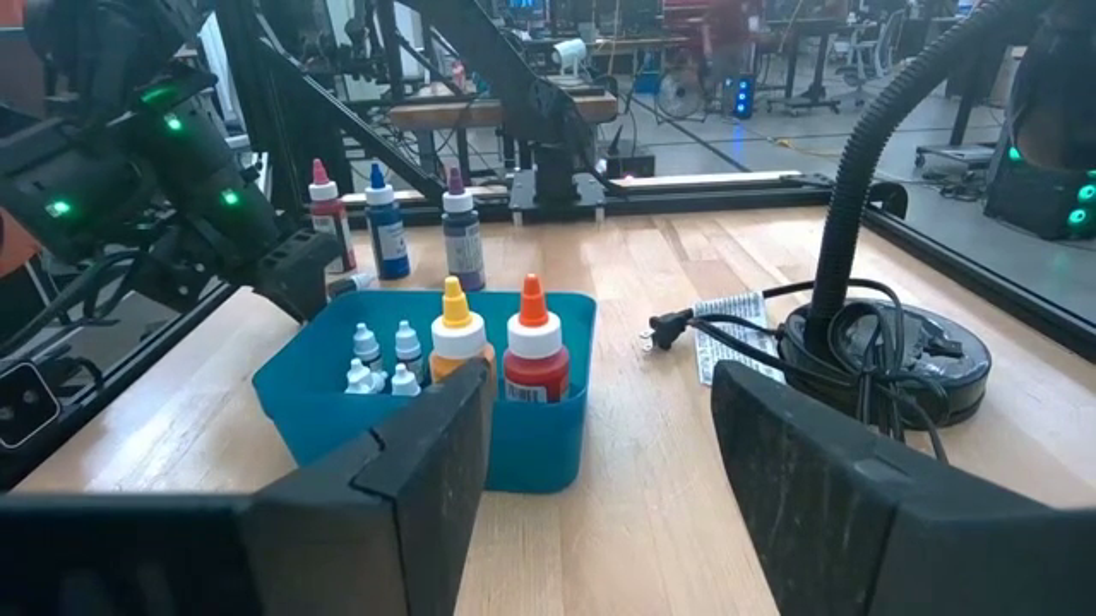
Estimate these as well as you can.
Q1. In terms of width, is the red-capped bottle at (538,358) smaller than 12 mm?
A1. No

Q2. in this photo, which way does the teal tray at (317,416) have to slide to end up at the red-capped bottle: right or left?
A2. Right

